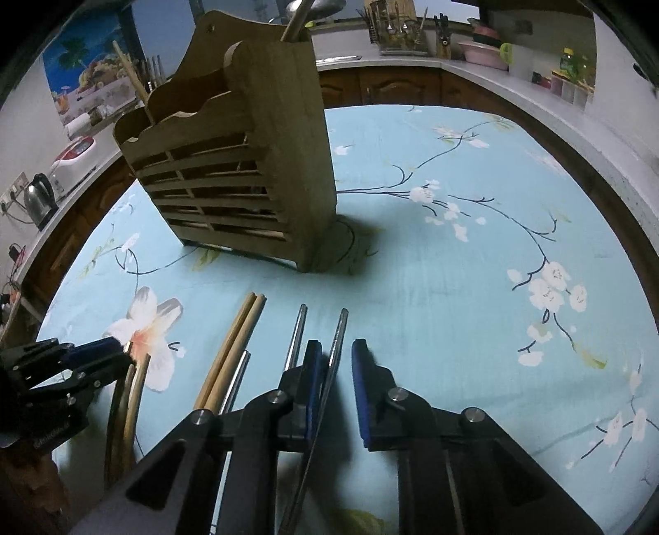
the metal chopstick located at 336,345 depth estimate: 0.130 m
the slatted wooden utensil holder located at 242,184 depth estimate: 0.120 m
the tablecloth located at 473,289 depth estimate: 0.135 m
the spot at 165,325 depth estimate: 0.155 m
